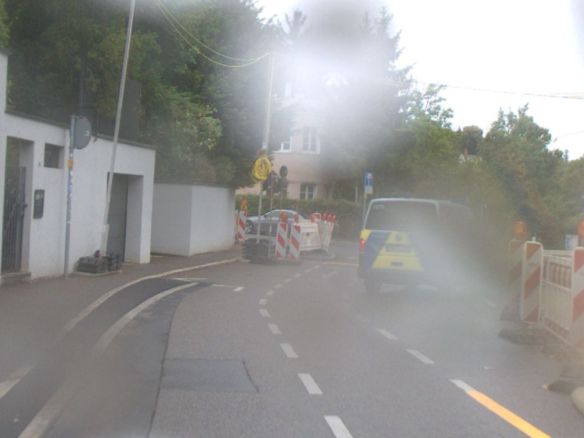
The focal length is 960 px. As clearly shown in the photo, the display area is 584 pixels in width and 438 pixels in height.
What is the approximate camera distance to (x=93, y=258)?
62.7 feet

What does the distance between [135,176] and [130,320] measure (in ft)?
37.9

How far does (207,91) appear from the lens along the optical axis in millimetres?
29956

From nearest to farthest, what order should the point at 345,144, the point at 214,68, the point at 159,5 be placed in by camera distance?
the point at 159,5
the point at 214,68
the point at 345,144

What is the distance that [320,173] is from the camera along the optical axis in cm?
5634

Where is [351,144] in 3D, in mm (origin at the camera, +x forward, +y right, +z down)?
(54188, 3324, -4000)

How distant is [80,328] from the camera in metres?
11.4

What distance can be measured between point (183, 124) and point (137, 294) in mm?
13002

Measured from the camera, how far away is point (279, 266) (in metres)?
27.0

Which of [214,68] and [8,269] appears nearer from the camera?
[8,269]

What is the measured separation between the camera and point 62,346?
9981mm

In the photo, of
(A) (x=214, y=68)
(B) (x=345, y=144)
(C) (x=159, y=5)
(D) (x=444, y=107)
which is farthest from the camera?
(D) (x=444, y=107)

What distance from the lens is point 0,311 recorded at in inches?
494

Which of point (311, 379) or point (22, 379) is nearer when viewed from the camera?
point (22, 379)

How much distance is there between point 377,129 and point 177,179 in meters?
26.9

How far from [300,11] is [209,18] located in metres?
42.9

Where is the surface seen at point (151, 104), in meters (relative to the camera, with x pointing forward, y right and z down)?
(27.81, -4.10, -3.18)

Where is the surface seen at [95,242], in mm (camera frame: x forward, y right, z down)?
(20370, -4191, 478)

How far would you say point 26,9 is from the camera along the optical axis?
19.5 meters

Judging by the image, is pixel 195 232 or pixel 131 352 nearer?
pixel 131 352

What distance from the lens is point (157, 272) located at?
70.6 feet

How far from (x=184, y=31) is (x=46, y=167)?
36.5 ft

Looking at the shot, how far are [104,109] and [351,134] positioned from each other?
34.6 m
